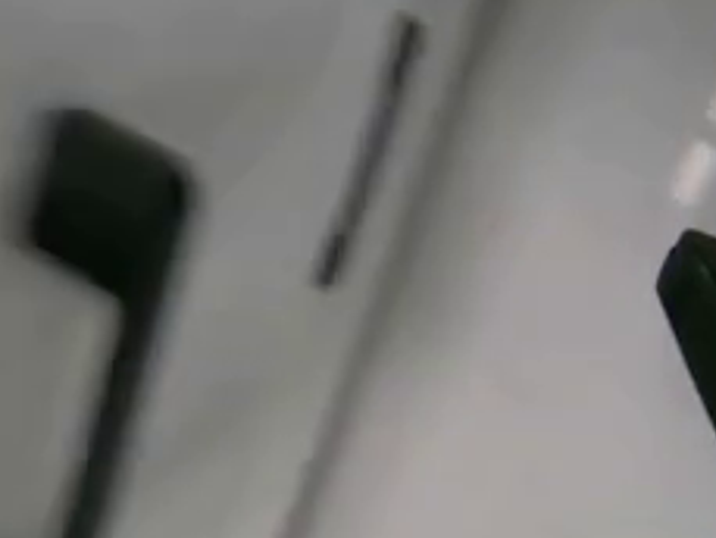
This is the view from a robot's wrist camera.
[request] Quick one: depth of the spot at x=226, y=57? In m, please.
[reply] It's 0.252 meters away.
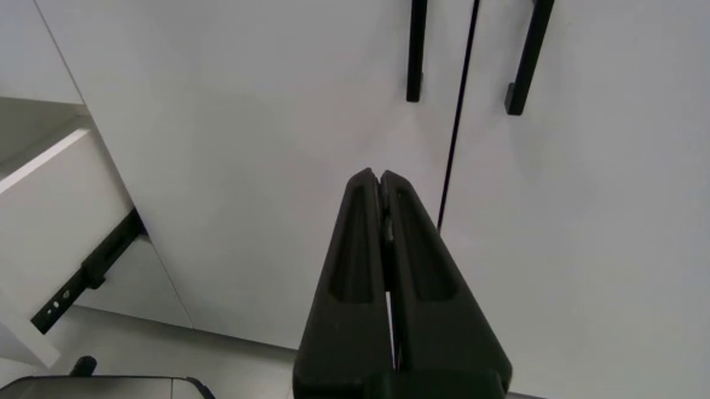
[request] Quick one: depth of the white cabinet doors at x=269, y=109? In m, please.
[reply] It's 0.358 meters away.
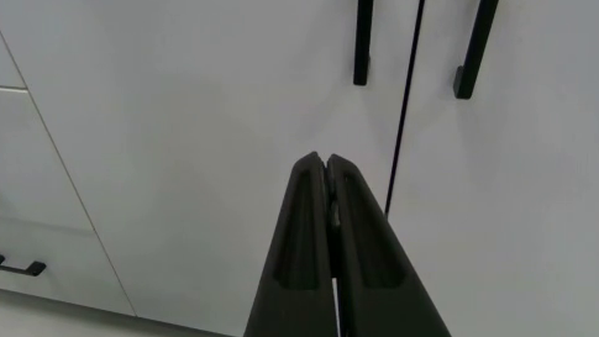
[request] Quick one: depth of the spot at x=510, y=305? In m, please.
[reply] It's 0.462 meters away.
